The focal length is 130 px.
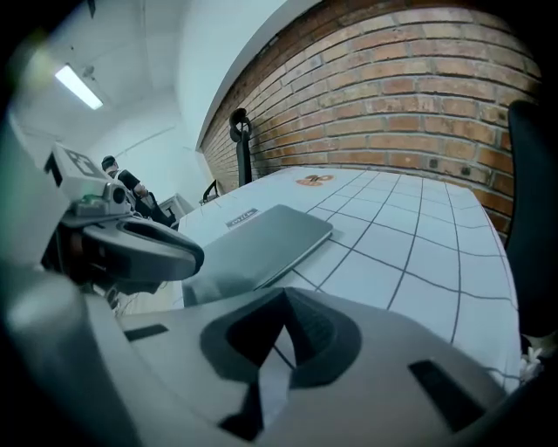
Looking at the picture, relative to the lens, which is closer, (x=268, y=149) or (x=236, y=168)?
(x=268, y=149)

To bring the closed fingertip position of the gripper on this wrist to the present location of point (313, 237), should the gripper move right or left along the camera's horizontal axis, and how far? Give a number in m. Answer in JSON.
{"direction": "right", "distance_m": 0.050}

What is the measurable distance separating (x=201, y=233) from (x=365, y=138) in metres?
0.61

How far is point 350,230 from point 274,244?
118 millimetres

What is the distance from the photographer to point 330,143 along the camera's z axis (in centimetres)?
49.8

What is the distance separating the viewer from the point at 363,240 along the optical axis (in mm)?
163

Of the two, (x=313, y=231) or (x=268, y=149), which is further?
(x=268, y=149)

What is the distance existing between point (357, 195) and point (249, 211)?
0.27 meters

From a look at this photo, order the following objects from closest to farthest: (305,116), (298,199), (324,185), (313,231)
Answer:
(313,231), (298,199), (324,185), (305,116)

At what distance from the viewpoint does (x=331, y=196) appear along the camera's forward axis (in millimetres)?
293

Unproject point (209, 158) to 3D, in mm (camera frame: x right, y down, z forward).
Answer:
(-1448, -1237, 2209)

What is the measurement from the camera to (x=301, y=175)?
1.685ft

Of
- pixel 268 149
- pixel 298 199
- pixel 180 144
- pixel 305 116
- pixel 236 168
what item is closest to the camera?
pixel 298 199

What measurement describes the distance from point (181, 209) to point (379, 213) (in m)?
3.23

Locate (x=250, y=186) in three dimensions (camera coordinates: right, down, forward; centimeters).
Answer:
(-15.2, -16.3, 58.0)

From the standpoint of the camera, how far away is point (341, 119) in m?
0.40

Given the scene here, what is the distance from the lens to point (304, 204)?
0.29m

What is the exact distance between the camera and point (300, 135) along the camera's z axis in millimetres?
590

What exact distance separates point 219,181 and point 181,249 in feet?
9.29

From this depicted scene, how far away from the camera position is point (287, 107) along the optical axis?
54.3 cm

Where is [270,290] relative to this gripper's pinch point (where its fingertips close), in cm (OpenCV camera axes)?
(-0.4, 0.3, -0.8)

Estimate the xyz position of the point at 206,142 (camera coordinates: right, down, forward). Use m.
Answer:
(-1.383, -1.408, 1.921)

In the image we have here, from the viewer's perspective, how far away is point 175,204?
222.8cm

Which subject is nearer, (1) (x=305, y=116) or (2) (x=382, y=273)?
(2) (x=382, y=273)

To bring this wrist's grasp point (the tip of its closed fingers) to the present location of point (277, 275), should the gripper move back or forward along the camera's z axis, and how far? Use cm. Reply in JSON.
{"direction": "forward", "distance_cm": 4.3}

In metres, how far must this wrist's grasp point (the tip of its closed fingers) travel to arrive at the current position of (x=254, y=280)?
0.06

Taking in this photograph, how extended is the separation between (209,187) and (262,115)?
203.8 centimetres
